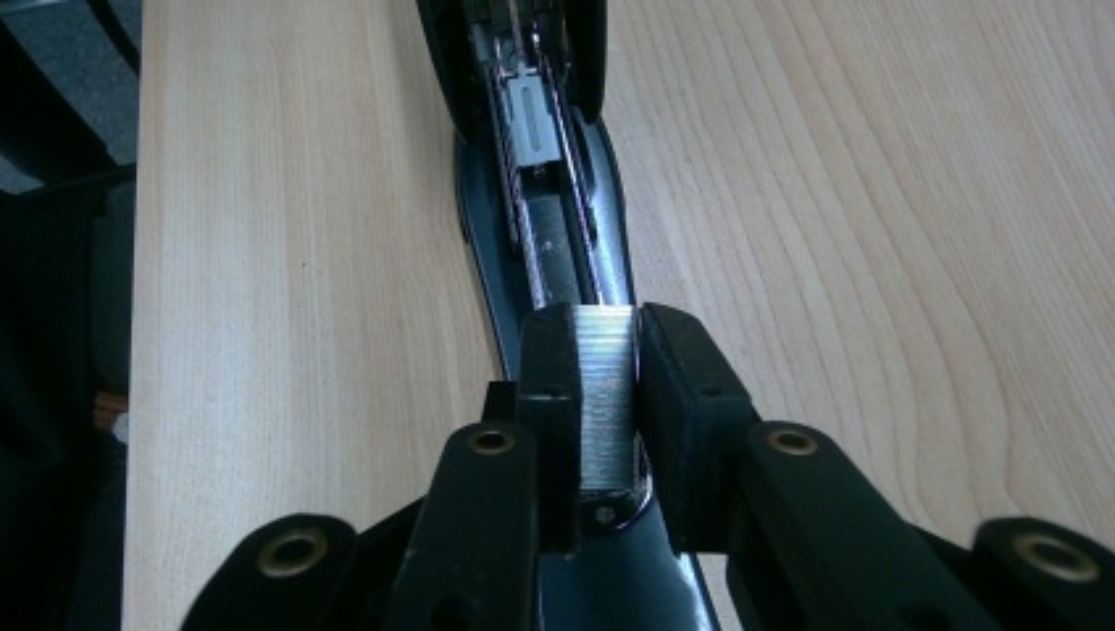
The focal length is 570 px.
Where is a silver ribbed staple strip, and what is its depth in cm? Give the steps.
Location: (600, 322)
Edges: (604, 306), (604, 487)
Apparent span = 487 - 306 = 181 px
Physical span ≈ 3.4 cm
Depth = focal length · physical span / apparent span = 570 · 3.4 / 181 = 10.7 cm
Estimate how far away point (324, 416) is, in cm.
17.3
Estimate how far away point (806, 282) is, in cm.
18.1
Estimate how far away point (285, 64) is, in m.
0.216
